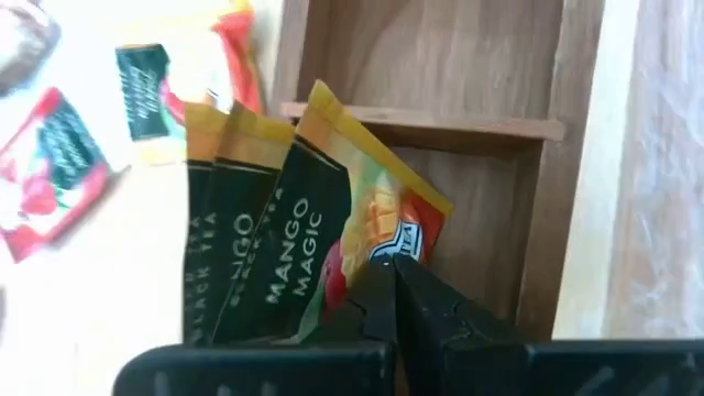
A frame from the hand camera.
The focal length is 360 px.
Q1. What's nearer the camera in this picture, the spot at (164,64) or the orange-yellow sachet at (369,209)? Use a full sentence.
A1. Weighing the spot at (164,64) against the orange-yellow sachet at (369,209) for camera distance, the nearer is the orange-yellow sachet at (369,209).

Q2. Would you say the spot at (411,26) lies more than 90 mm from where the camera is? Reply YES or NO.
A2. YES.

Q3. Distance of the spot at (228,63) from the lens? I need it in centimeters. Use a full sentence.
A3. Looking through the camera, the spot at (228,63) is about 14.8 cm away.

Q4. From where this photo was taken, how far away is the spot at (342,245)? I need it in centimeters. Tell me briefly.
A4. The depth of the spot at (342,245) is 9.2 cm.

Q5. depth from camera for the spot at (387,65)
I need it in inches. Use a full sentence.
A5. The camera is separated from the spot at (387,65) by 4.9 in.

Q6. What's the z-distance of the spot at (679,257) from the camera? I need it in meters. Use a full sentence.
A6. The spot at (679,257) has a depth from the camera of 0.107 m.

